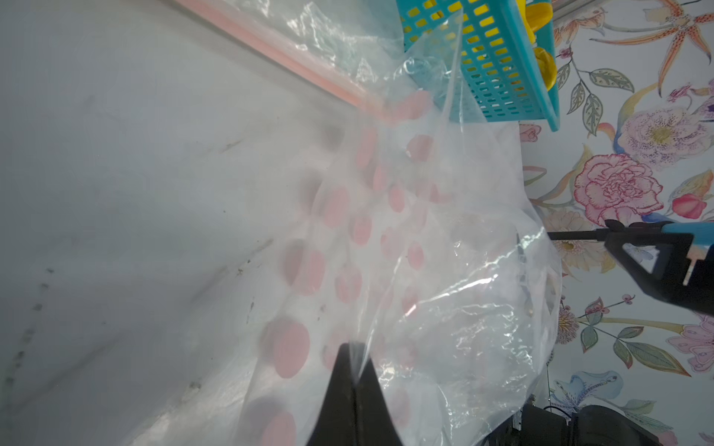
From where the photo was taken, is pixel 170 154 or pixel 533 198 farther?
pixel 533 198

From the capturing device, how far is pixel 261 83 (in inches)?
5.51

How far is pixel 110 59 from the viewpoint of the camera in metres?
0.097

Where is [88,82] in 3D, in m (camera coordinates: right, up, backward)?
(-0.098, 0.047, -0.093)

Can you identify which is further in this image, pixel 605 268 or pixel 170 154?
pixel 605 268

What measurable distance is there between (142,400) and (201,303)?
3.7 cm

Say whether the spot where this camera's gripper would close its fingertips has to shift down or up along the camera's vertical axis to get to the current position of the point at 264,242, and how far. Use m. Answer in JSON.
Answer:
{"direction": "up", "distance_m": 0.037}

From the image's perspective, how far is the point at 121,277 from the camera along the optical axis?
0.316ft

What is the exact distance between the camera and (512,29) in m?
0.165

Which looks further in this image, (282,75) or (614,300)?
(614,300)

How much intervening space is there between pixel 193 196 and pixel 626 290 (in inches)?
31.25

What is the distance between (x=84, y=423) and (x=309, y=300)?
0.096 meters

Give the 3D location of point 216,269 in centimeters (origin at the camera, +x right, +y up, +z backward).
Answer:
(-6.5, -2.3, -12.0)

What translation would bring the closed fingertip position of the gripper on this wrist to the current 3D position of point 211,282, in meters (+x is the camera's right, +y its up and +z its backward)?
(-0.067, 0.022, -0.023)

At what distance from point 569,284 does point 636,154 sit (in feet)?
0.967

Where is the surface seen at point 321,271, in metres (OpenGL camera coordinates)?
(-0.020, -0.032, -0.159)

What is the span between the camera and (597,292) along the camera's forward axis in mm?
564

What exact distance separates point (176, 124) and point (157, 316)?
0.078 meters

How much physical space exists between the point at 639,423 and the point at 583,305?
0.223m

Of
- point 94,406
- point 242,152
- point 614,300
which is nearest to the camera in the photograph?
point 94,406

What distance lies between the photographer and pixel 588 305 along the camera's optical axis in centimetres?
57.4

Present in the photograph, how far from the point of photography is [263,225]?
5.37 inches

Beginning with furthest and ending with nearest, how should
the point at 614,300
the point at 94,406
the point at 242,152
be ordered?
the point at 614,300, the point at 242,152, the point at 94,406

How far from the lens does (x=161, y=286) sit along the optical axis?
10.5cm

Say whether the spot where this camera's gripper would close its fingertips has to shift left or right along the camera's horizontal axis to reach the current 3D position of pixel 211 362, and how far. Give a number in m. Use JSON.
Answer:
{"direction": "left", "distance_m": 0.066}

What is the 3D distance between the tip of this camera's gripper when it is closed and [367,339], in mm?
91

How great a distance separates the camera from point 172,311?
0.351 ft
